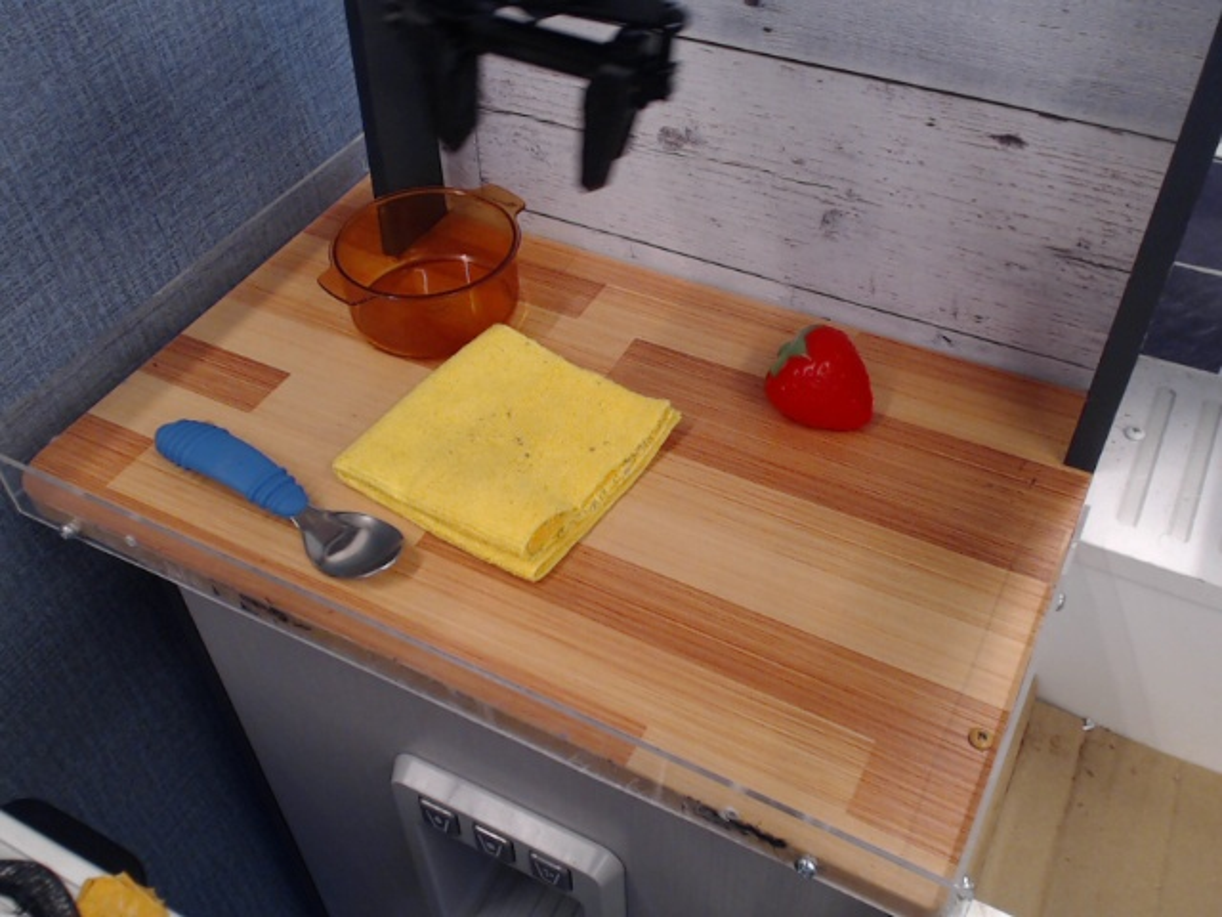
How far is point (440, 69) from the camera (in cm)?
39.4
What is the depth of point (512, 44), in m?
0.39
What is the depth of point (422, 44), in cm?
38.9
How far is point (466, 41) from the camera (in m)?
0.39
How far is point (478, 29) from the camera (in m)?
0.39
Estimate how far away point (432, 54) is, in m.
0.39
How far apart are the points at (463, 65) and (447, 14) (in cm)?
2.2
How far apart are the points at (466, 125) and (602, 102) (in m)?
0.07
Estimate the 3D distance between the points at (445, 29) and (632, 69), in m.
0.07
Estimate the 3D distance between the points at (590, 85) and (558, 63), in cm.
1.8
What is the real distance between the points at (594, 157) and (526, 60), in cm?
3.9
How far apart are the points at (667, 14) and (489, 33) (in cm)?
6.2
